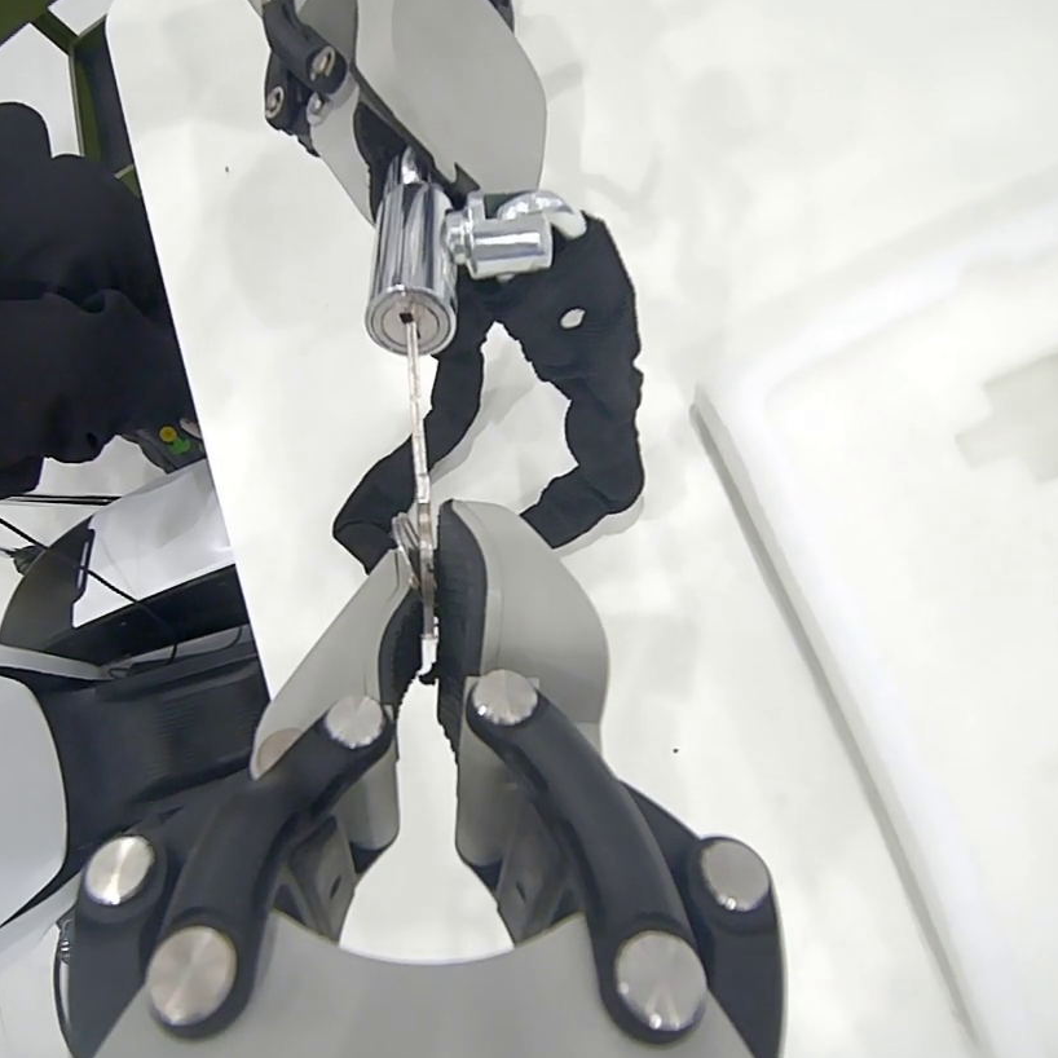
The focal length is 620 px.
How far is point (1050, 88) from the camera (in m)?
0.224
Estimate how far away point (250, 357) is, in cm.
37.4
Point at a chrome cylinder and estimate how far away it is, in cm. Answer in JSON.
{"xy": [413, 274], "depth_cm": 13.1}
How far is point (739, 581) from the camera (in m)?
0.269
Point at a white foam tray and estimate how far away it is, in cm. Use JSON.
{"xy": [1017, 477], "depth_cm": 20.5}
